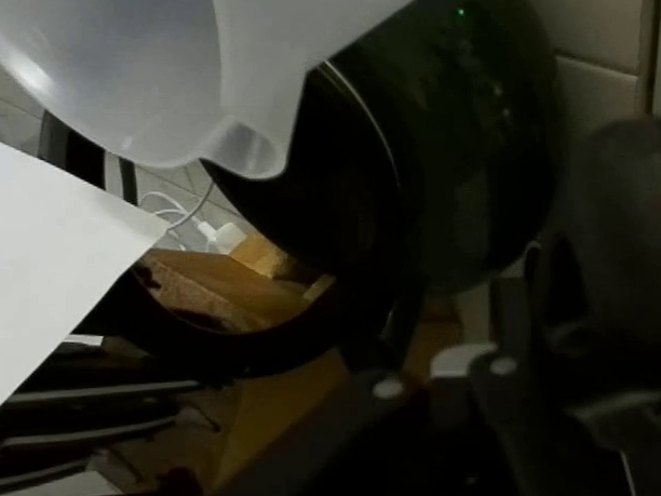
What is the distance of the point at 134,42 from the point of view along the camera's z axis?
23.7 cm

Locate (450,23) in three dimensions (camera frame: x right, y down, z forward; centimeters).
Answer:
(5.0, -9.4, 32.6)

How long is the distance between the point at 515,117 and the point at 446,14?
0.06 meters

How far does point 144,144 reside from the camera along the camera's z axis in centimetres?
21.8

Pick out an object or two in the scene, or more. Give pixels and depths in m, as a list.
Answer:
- dark green kettle (488, 139): 0.345 m

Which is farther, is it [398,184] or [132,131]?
[398,184]

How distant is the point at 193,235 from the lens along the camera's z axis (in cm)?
80.6

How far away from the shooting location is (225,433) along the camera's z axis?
1.432ft

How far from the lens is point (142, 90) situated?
23.0 cm

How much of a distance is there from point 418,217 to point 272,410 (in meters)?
0.15

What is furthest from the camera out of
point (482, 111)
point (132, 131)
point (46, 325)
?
point (482, 111)

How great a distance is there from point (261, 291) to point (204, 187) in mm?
283

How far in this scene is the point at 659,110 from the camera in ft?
1.15

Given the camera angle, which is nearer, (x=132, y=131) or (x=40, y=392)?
(x=132, y=131)

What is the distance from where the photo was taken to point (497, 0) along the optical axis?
13.06 inches

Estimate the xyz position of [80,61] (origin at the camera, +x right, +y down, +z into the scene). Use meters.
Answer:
(-0.070, -0.054, 0.240)

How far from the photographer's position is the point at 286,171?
1.296 feet

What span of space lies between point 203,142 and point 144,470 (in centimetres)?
31.0
